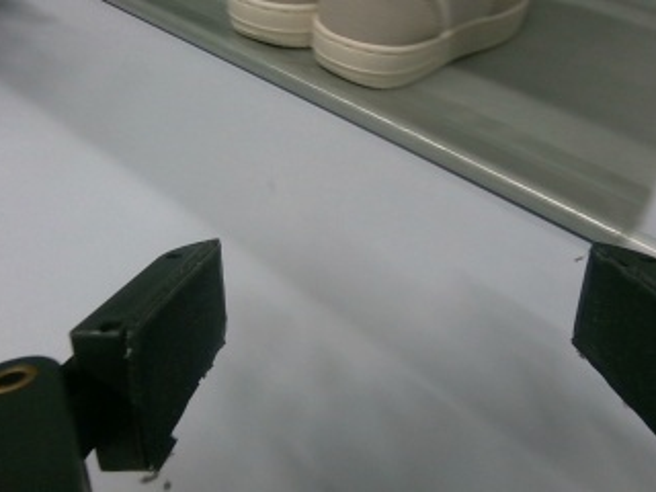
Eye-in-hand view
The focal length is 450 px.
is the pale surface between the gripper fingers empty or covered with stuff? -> it's basically empty, with just a few tiny specks on it.
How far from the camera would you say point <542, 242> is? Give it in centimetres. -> In camera coordinates, point <542, 242> has a depth of 16.2 centimetres.
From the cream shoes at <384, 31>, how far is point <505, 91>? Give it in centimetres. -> Taking depth into account, the cream shoes at <384, 31> and point <505, 91> are 7.3 centimetres apart.
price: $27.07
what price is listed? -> the listed price is $27.07.
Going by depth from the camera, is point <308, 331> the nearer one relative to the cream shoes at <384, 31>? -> yes
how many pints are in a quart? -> two pints
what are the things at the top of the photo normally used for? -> wearing on your feet
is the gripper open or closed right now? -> it's open
